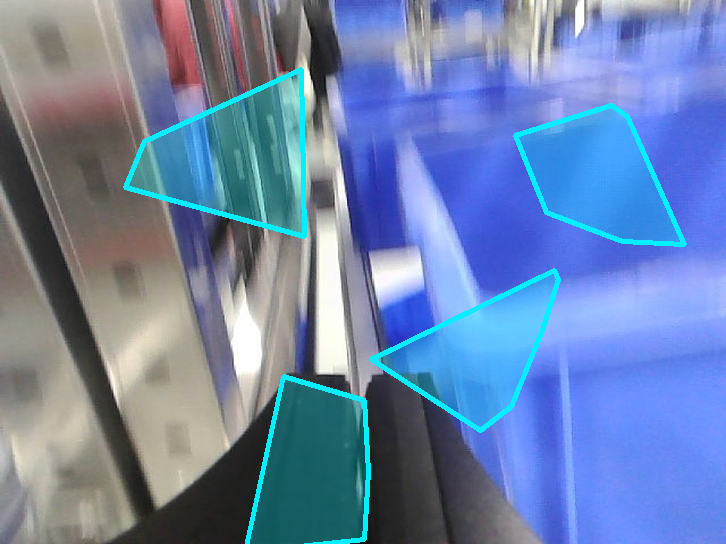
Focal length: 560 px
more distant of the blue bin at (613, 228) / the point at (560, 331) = blue bin at (613, 228)
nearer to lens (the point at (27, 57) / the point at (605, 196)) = point at (27, 57)
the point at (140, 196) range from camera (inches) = 9
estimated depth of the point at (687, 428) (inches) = 9
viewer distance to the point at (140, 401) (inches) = 11
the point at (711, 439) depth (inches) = 9
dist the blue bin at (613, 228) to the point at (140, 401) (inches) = 19
